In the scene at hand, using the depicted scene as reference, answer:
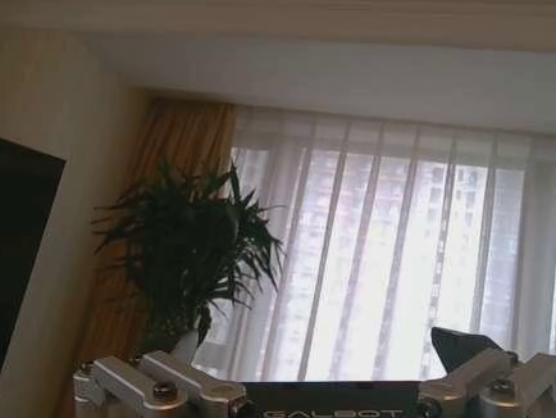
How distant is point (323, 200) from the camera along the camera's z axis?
8.711 ft

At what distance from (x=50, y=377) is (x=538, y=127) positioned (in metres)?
2.604

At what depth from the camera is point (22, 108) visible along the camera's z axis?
7.140ft

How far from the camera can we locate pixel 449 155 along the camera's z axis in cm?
256.8

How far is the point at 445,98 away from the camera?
219.7 cm

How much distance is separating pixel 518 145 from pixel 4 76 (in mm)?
2430

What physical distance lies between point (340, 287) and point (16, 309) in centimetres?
142.2

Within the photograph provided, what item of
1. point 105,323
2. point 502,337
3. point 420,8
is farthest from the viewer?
point 105,323

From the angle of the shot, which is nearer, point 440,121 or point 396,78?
point 396,78

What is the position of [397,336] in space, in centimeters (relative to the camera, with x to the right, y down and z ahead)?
(56.9, 60.4, 236.3)

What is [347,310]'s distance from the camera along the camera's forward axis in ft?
8.047

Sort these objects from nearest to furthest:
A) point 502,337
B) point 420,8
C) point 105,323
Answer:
point 420,8 → point 502,337 → point 105,323

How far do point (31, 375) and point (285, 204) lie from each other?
4.808 ft

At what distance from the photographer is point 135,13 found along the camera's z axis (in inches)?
83.85

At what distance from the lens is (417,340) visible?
234.1cm

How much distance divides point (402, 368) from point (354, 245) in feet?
2.082

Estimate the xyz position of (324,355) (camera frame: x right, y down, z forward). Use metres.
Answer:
(0.227, 0.708, 2.414)

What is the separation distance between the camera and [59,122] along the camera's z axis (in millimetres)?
2274

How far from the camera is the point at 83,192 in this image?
2.491 meters

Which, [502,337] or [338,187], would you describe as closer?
[502,337]

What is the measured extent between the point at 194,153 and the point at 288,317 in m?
1.008

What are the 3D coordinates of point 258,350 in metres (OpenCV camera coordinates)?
(-0.098, 0.710, 2.519)

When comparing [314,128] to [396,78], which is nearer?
[396,78]
